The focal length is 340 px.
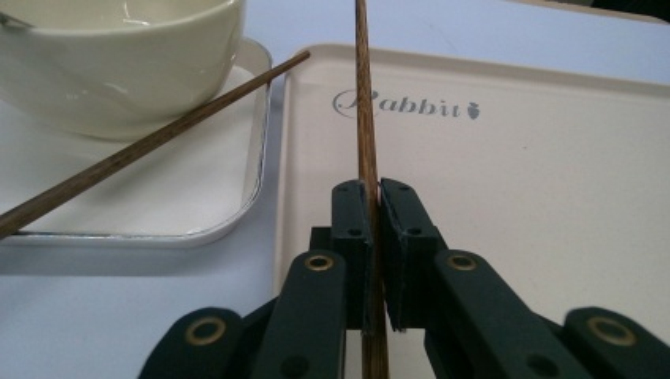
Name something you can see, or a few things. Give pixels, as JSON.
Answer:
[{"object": "chopstick", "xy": [364, 119]}]

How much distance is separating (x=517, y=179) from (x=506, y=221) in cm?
3.5

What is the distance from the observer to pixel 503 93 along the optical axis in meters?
0.248

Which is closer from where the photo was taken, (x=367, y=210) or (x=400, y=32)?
(x=367, y=210)

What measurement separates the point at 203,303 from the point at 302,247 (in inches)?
1.67

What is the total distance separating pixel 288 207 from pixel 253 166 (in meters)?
0.029

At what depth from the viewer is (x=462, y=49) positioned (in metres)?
0.291

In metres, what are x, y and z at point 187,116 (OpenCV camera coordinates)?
(-0.065, -0.032, 0.152)

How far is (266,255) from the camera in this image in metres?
0.138

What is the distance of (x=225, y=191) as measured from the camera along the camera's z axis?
15.4 centimetres

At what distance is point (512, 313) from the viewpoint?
5.6 centimetres

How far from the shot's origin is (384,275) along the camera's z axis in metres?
0.090

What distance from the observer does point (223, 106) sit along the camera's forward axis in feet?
0.537

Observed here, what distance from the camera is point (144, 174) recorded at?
0.152 meters

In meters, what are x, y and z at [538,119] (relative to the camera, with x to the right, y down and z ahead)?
(0.140, -0.048, 0.233)

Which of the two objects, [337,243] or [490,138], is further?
[490,138]

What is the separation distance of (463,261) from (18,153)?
0.606 ft

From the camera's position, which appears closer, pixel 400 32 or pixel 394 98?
pixel 394 98
